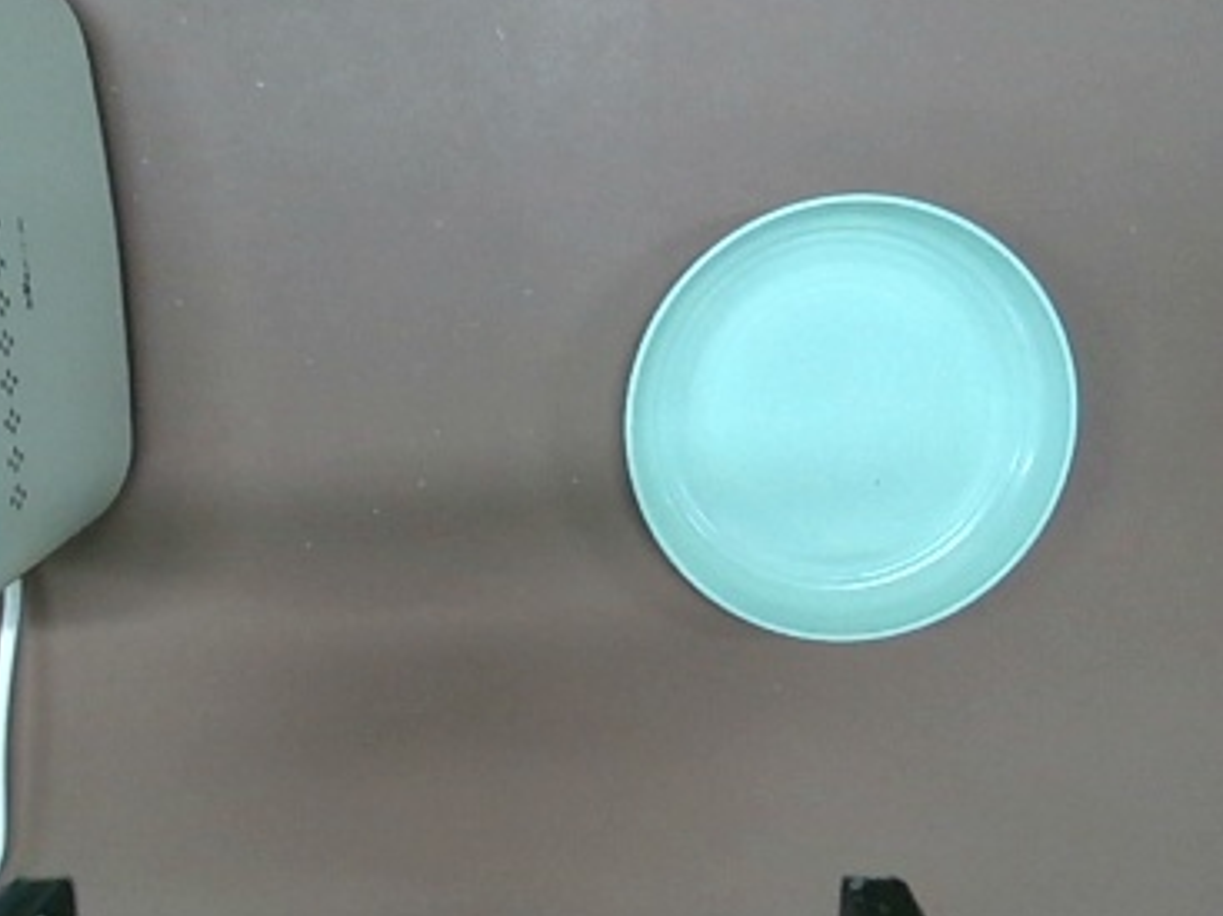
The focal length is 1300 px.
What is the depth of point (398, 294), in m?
0.575
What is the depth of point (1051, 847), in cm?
62.1
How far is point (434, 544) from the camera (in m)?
0.594
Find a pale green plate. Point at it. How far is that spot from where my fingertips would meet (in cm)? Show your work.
Where the fingertips would meet: at (462, 905), depth ≈ 16.4 cm
Pale green plate: at (848, 428), depth ≈ 58.1 cm
Ahead = object depth - fingertip depth = 58.1 - 16.4 = 41.7 cm
Right of the fingertips ≈ 14.7 cm
Down from the fingertips ≈ -5.7 cm
Total distance = √(ahead² + right² + down²) = √(41.7² + 14.7² + (-5.7)²) = 44.6 cm
